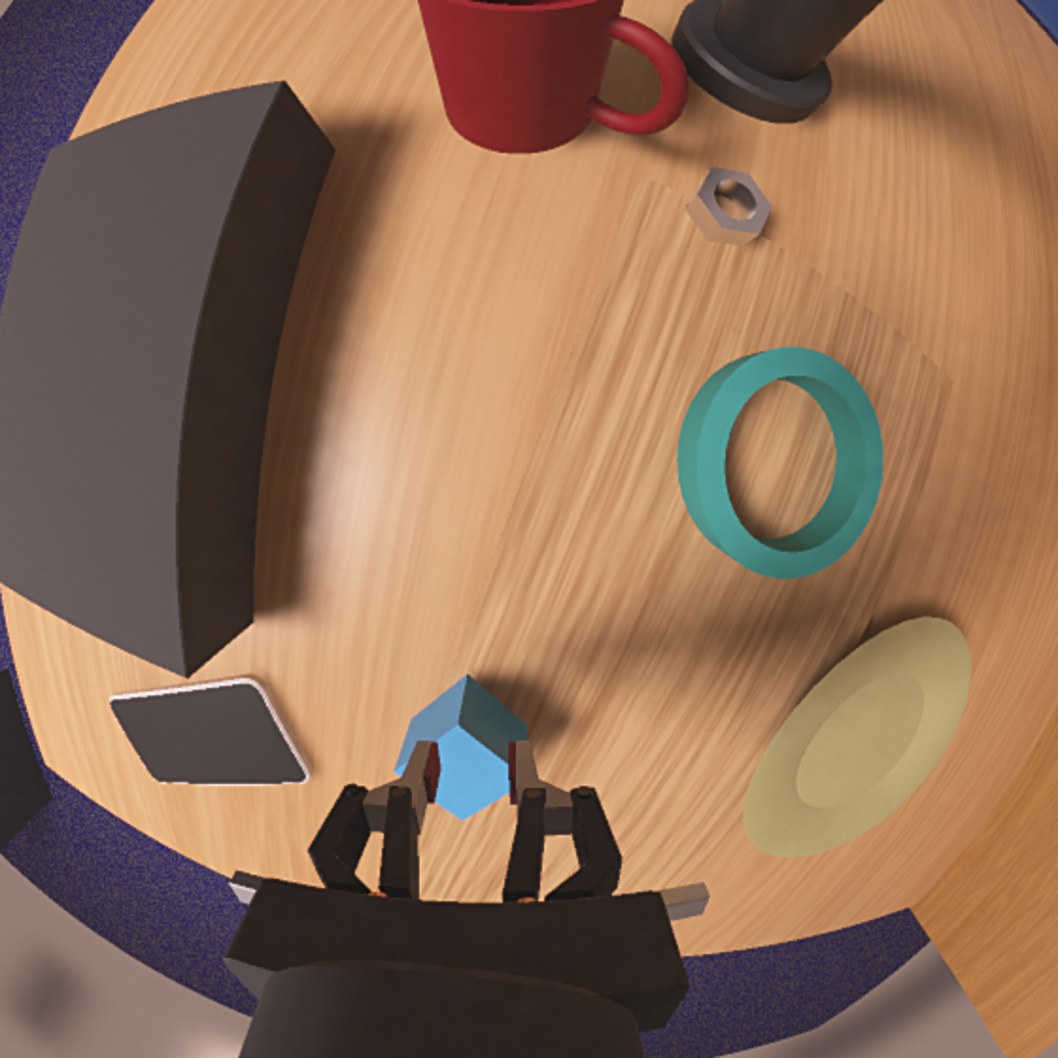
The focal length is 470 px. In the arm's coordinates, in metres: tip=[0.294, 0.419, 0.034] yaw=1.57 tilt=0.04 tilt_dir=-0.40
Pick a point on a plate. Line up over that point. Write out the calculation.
Plate: at (860, 739)
Going straight down, the gripper lands at: (485, 669)
Error right in the image ≈ 0.238 m
Error up in the image ≈ -0.079 m
Image right, in the arm's axes = (cos(yaw), sin(yaw)) = (cos(1.57), sin(1.57)) = (0.001, 1.000)
Image up, in the arm's axes = (-sin(yaw), cos(yaw)) = (-1.000, 0.001)
Move = error right * image right + error up * image up = 0.238 * (0.001, 1.000) + (-0.079) * (-1.000, 0.001) = (0.079, 0.238) m
New position = tip + move = (0.294, 0.419) + (0.079, 0.238) = (0.373, 0.657) m
Length of the move = sqrt(0.079^2 + 0.238^2) = 0.251 m
Lined up to begin with (within 0.02 m)? 0.251 >= 0.02, so no
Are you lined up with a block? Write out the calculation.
Block: at (467, 745)
Going straight down, the gripper lands at: (485, 669)
Error right in the image ≈ -0.005 m
Error up in the image ≈ -0.013 m
Image right, in the arm's axes = (cos(yaw), sin(yaw)) = (cos(1.57), sin(1.57)) = (0.001, 1.000)
Image up, in the arm's axes = (-sin(yaw), cos(yaw)) = (-1.000, 0.001)
Move = error right * image right + error up * image up = -0.005 * (0.001, 1.000) + (-0.013) * (-1.000, 0.001) = (0.013, -0.005) m
New position = tip + move = (0.294, 0.419) + (0.013, -0.005) = (0.307, 0.414) m
Length of the move = sqrt(0.013^2 + (-0.005)^2) = 0.014 m
Lined up (within 0.02 m)? 0.014 < 0.02, so yes
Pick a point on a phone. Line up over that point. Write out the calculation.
Phone: at (212, 733)
Going straight down, the gripper lands at: (485, 669)
Error right in the image ≈ -0.171 m
Error up in the image ≈ -0.052 m
Image right, in the arm's axes = (cos(yaw), sin(yaw)) = (cos(1.57), sin(1.57)) = (0.001, 1.000)
Image up, in the arm's axes = (-sin(yaw), cos(yaw)) = (-1.000, 0.001)
Move = error right * image right + error up * image up = -0.171 * (0.001, 1.000) + (-0.052) * (-1.000, 0.001) = (0.052, -0.171) m
New position = tip + move = (0.294, 0.419) + (0.052, -0.171) = (0.346, 0.248) m
Length of the move = sqrt(0.052^2 + (-0.171)^2) = 0.179 m
Lined up to begin with (within 0.02 m)? 0.179 >= 0.02, so no
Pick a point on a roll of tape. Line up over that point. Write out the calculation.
Roll of tape: at (849, 461)
Going straight down, the gripper lands at: (485, 669)
Error right in the image ≈ 0.176 m
Error up in the image ≈ 0.099 m
Image right, in the arm's axes = (cos(yaw), sin(yaw)) = (cos(1.57), sin(1.57)) = (0.001, 1.000)
Image up, in the arm's axes = (-sin(yaw), cos(yaw)) = (-1.000, 0.001)
Move = error right * image right + error up * image up = 0.176 * (0.001, 1.000) + 0.099 * (-1.000, 0.001) = (-0.099, 0.176) m
New position = tip + move = (0.294, 0.419) + (-0.099, 0.176) = (0.195, 0.595) m
Length of the move = sqrt((-0.099)^2 + 0.176^2) = 0.202 m
Lined up to begin with (within 0.02 m)? 0.202 >= 0.02, so no
